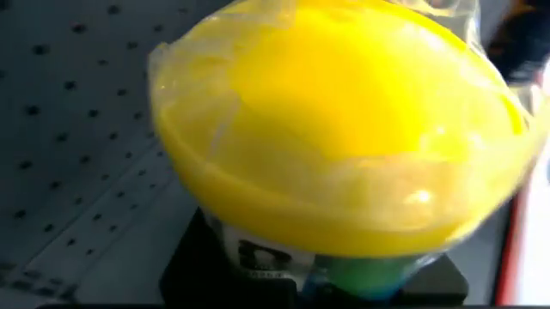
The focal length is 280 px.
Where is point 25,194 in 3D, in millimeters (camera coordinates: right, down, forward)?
(-165, 21, 188)

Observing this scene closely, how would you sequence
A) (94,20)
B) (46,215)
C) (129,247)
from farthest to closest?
(129,247) → (46,215) → (94,20)

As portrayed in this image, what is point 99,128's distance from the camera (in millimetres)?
211

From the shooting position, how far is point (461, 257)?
0.218 m

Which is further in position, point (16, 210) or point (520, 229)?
point (520, 229)

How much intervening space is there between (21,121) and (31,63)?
3.6 cm

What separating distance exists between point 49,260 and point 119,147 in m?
0.098

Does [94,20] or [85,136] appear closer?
[94,20]

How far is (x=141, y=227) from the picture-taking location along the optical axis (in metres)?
0.255

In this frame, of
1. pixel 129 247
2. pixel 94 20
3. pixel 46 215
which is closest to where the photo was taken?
pixel 94 20

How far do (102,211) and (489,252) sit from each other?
1.023 feet

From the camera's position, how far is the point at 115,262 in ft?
0.783

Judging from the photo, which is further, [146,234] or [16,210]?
[146,234]

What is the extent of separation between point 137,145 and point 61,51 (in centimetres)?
9.6

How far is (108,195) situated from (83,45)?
0.122 m

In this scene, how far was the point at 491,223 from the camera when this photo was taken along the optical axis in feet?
0.759

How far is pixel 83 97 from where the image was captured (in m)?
0.191

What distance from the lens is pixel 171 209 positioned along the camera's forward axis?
10.36 inches

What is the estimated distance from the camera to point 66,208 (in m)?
0.214

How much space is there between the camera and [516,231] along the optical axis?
9.01 inches

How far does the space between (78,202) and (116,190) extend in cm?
3.0

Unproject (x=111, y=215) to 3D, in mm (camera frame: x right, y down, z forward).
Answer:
(-142, 46, 247)

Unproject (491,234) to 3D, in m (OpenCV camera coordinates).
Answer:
(0.173, 0.057, 0.226)
